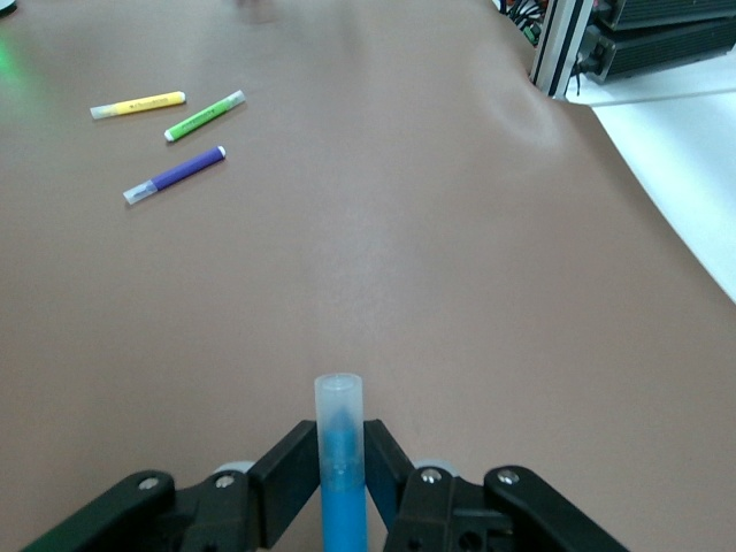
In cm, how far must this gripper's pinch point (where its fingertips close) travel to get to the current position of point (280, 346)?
24.3

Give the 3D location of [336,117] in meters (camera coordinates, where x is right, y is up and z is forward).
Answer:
(-0.048, 0.222, 0.617)

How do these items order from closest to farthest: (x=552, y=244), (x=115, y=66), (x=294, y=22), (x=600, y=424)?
(x=600, y=424), (x=552, y=244), (x=115, y=66), (x=294, y=22)

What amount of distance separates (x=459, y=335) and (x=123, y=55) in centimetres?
75.9

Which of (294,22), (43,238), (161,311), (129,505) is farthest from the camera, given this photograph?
(294,22)

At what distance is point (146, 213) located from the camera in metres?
0.511

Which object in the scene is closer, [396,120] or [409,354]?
[409,354]

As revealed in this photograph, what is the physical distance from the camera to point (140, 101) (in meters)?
0.645

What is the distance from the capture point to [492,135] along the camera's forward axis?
578 mm

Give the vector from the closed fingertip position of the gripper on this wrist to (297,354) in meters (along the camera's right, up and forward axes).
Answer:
(-0.054, -0.008, 0.227)

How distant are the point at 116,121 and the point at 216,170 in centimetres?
21.1

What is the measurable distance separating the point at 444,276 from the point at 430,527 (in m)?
0.358

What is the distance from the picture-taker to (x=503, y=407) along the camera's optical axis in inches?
13.97

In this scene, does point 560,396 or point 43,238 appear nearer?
point 560,396

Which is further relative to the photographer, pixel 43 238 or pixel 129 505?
pixel 43 238

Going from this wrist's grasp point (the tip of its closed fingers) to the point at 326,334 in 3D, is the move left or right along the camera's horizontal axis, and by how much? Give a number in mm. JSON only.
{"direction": "left", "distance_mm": 30}

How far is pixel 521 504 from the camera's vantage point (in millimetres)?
91

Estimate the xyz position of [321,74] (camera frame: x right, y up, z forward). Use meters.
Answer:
(-0.077, 0.319, 0.693)

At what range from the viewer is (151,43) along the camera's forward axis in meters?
0.785

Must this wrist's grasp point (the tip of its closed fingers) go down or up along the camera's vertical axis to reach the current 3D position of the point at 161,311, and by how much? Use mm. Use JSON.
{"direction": "up", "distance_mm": 28}

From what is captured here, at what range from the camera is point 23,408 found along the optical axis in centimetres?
36.9

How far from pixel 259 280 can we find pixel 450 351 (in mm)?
199

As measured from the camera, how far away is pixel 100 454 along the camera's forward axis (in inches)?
13.54

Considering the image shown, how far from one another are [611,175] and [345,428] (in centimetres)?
51.0

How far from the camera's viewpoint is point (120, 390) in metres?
0.376

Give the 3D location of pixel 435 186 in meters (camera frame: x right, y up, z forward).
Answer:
(0.075, 0.106, 0.521)

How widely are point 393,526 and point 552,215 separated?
45.5 centimetres
